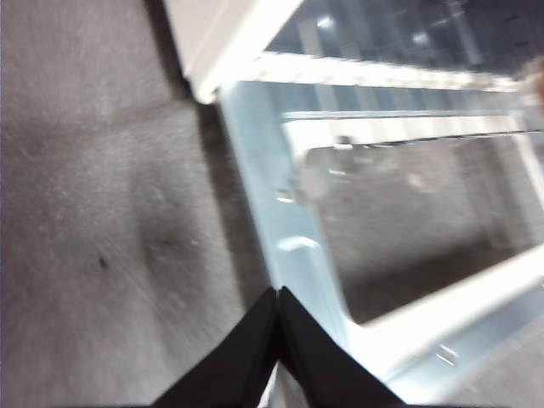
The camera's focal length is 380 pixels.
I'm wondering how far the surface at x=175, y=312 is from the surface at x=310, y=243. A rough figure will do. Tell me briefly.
That's roughly 3 inches.
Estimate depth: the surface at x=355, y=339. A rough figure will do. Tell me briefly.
The depth is 7 inches.
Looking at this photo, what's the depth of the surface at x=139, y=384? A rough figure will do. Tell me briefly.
Estimated at 6 inches.
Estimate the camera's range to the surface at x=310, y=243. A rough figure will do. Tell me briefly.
It's roughly 7 inches from the lens.
